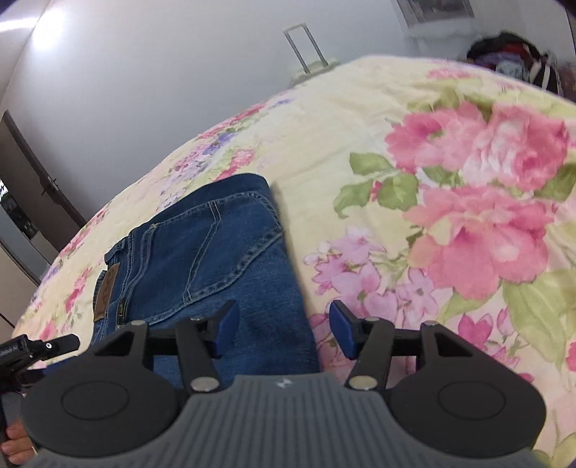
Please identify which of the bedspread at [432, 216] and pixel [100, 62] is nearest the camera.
The bedspread at [432, 216]

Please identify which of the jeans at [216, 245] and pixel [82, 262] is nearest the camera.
The jeans at [216, 245]

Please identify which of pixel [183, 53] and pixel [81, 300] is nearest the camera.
Pixel [81, 300]

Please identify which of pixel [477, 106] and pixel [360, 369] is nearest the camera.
Pixel [360, 369]

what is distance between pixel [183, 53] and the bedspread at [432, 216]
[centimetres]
~209 cm

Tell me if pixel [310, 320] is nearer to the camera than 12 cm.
No

